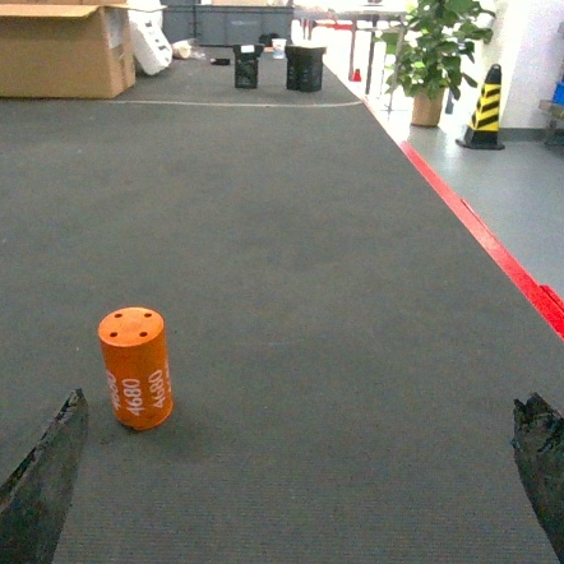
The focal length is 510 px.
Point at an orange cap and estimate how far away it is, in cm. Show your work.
Pixel: (135, 368)
Opposite edges: (127, 308), (150, 428)
Size in the image = √((150 - 127)² + (428 - 308)²) = 122 px
Real size ≈ 8.9 cm
Depth = focal length · real size / size in the image = 510 · 8.9 / 122 = 37.2 cm
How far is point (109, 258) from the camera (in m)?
0.613
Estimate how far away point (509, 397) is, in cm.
38.8
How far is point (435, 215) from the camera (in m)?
0.746
